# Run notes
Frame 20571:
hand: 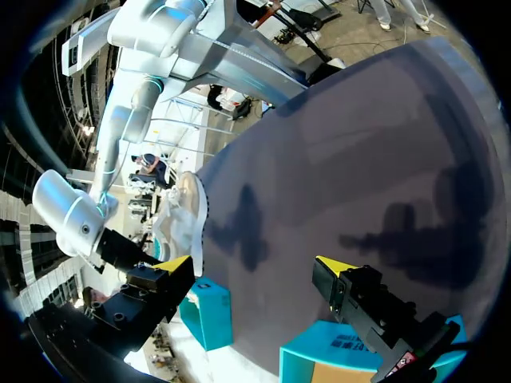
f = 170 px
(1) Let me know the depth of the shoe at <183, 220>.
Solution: ~0.369 m
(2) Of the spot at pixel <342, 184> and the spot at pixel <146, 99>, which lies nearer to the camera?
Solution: the spot at pixel <342, 184>
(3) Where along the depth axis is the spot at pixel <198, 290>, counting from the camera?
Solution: ~0.594 m
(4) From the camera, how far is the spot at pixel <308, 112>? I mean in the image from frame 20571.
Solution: ~0.424 m
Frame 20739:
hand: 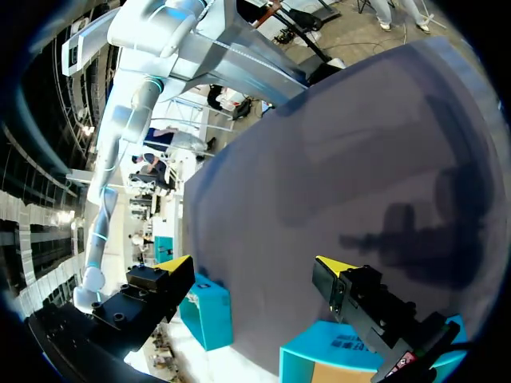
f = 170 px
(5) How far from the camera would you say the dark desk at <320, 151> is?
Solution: ~0.387 m
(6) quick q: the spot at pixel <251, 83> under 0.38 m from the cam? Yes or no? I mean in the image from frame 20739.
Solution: no
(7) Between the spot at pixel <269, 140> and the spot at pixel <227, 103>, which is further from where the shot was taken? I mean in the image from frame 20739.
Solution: the spot at pixel <227, 103>
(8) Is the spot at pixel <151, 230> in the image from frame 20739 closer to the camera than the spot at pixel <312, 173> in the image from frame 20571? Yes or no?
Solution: no
